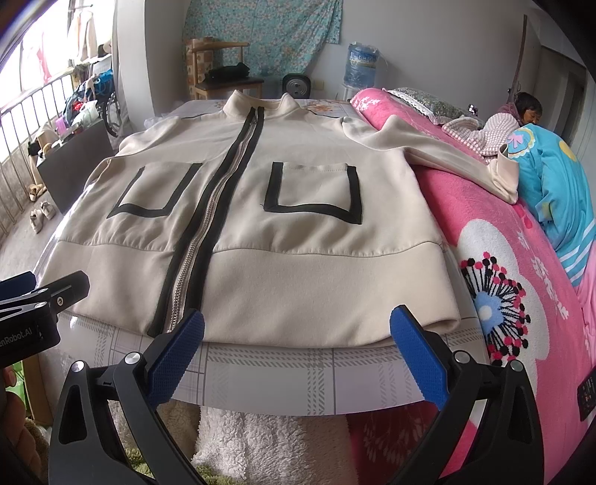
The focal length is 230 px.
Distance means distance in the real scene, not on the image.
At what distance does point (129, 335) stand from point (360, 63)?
2.001 meters

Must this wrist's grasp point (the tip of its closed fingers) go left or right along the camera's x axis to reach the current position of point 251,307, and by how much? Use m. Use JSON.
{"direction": "left", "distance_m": 0.037}

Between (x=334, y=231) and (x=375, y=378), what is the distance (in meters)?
0.152

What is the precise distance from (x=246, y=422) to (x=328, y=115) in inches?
24.50

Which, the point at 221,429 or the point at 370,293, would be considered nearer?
the point at 221,429

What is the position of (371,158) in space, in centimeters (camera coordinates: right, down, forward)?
(12.2, -14.1, 33.4)

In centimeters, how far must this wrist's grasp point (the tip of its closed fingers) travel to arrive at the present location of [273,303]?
5.9

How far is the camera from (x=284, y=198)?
10.85 inches

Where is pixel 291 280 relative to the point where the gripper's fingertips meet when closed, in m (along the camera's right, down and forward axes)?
(-0.005, -0.007, 0.072)

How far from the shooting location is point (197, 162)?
13.17 inches

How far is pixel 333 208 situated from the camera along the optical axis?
26.3 cm

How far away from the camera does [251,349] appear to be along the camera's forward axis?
15.9 cm

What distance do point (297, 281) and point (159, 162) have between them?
325 mm

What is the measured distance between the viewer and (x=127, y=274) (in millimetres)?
188

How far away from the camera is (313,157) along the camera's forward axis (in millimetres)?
344

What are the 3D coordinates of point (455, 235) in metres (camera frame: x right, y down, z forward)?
(0.197, -0.014, 0.232)

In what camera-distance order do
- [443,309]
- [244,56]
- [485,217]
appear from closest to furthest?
[443,309], [485,217], [244,56]

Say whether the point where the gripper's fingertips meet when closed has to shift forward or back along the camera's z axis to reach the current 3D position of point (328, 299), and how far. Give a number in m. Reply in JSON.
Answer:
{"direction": "forward", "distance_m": 0.060}

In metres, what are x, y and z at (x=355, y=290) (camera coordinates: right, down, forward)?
(0.053, 0.039, 0.196)

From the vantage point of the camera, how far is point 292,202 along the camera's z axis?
0.271 metres

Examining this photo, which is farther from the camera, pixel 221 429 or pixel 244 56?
pixel 244 56

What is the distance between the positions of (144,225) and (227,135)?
0.271 m

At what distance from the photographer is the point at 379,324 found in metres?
0.171

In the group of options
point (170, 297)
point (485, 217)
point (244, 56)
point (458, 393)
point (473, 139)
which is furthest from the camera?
point (244, 56)

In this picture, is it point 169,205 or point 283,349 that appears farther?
point 169,205

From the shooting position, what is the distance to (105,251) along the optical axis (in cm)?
20.4

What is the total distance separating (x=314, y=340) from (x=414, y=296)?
0.311 feet
